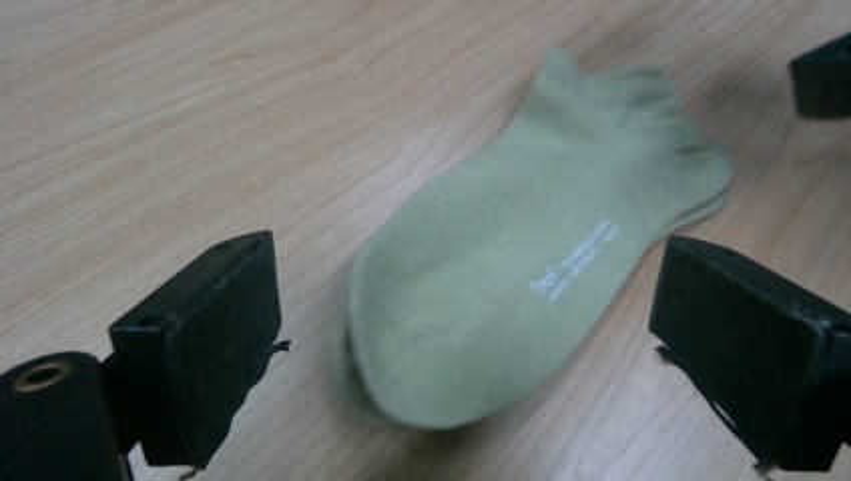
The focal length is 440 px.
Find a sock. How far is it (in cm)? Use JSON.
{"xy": [492, 269], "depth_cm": 16.4}
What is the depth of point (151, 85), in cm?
19.6
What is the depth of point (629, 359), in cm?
15.1
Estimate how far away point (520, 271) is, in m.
0.17
